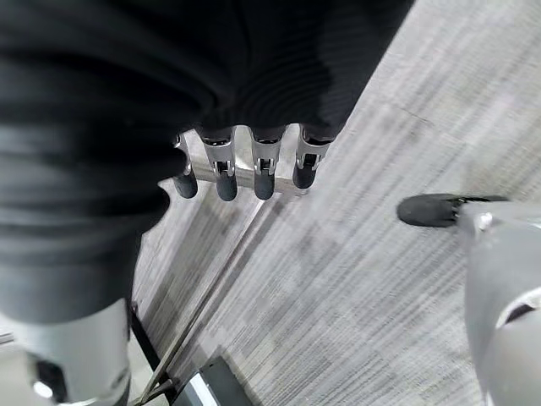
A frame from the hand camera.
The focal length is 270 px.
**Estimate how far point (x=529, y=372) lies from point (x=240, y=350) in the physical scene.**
87.0 cm

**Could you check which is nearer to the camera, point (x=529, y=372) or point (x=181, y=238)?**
point (x=529, y=372)

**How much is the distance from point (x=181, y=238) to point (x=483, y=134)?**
96.9 cm

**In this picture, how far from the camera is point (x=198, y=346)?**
107.5 cm

